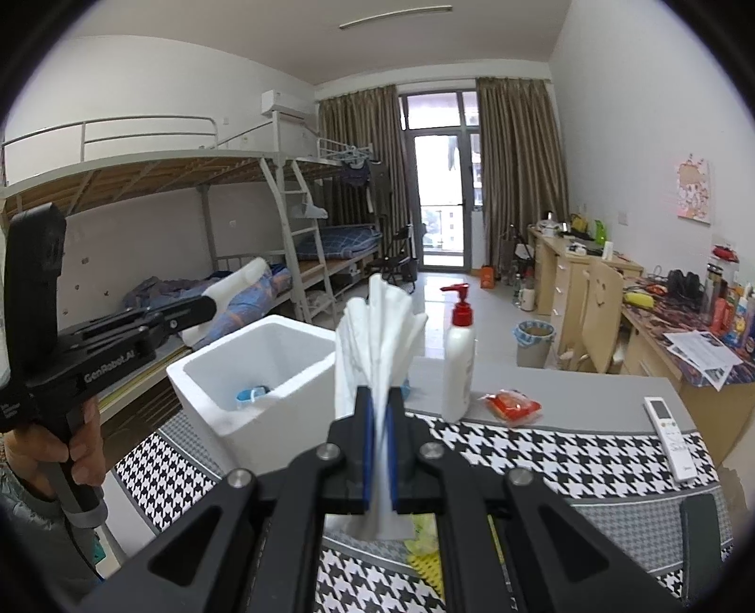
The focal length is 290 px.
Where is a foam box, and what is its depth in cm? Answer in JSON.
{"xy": [293, 405], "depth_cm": 23.0}
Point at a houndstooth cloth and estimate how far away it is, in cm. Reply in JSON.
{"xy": [543, 452], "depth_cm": 31.3}
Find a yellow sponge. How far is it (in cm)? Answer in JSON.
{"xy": [425, 561], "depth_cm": 20.0}
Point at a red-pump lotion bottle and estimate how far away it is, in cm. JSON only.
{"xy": [460, 353], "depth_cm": 35.1}
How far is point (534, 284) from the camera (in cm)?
255.4
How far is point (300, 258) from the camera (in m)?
3.09
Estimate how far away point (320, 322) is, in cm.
257.1
